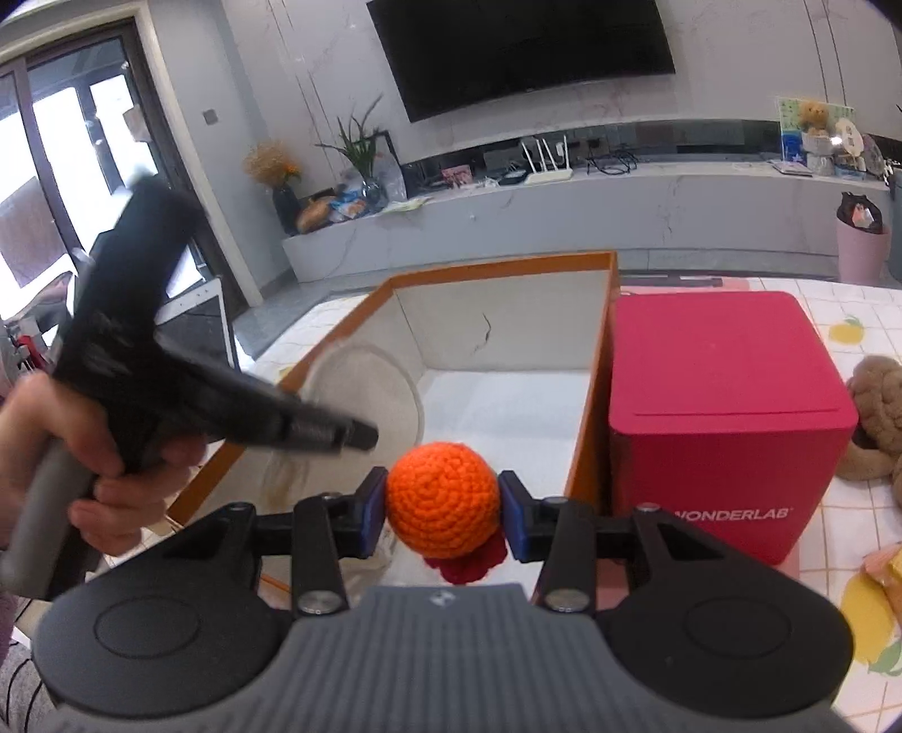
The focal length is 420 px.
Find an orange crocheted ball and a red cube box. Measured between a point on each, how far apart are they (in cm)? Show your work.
Orange crocheted ball: at (443, 499), depth ≈ 11.2 cm
Red cube box: at (722, 406), depth ≈ 15.5 cm
Offset in the image plane ≈ 12.3 cm
Depth offset = 15.5 − 11.2 = 4.3 cm
Total distance = √(offset in the image plane² + depth offset²) = √(12.3² + 4.3²) = 13.0 cm
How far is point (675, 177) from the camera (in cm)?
122.6
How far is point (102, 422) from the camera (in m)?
0.118
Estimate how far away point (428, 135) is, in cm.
179.1
